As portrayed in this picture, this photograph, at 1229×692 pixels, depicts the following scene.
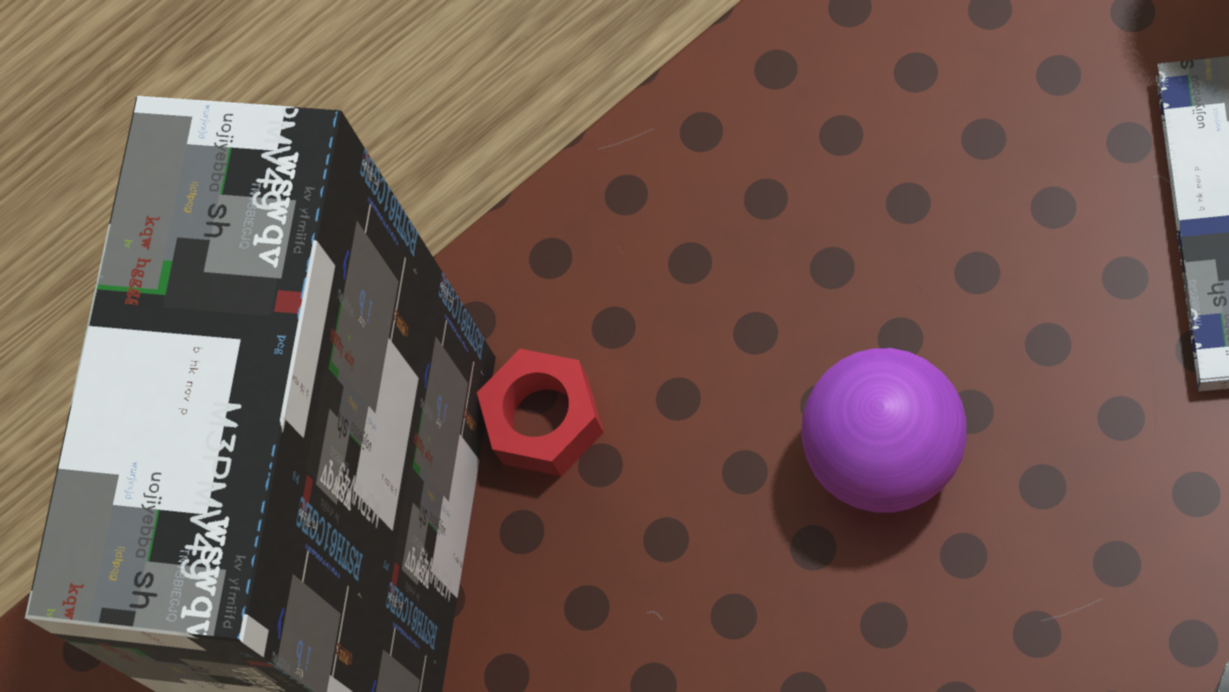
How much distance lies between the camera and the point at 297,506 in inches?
26.93

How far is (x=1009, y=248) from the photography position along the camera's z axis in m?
0.889

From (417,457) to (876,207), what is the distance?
207 millimetres

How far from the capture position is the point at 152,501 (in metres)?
0.663

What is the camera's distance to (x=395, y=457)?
30.72 inches

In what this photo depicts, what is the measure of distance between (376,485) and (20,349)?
125.1 cm

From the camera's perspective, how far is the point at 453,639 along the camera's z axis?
2.866 ft

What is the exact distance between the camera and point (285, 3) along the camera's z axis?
201.0cm

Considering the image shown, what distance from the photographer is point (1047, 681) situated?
837 mm

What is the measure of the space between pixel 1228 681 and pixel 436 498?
272 millimetres

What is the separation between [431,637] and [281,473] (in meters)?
0.192

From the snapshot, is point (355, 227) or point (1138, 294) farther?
point (1138, 294)

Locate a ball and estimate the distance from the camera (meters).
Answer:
(884, 430), 0.816 meters

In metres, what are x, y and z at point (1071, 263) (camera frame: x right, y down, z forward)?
(0.165, -0.030, 0.883)

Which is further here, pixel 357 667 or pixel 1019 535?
pixel 1019 535

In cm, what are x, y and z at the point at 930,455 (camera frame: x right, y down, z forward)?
(10.6, 3.7, 82.1)

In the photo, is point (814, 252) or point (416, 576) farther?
point (814, 252)

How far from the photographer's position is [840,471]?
2.709ft
